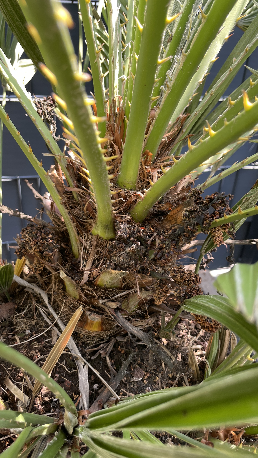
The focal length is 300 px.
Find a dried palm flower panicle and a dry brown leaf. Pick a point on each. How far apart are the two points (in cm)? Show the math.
Dried palm flower panicle: pixel (38, 245), depth ≈ 37.0 cm
Dry brown leaf: pixel (58, 347), depth ≈ 35.1 cm
Offset across the image ≈ 12.3 cm
Depth offset = 37.0 - 35.1 = 1.9 cm
Straight-line distance = √(offset across the image² + depth offset²) = √(12.3² + 1.9²) = 12.4 cm
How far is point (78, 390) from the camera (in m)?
0.38
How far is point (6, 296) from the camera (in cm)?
43.9
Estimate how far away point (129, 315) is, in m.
0.41
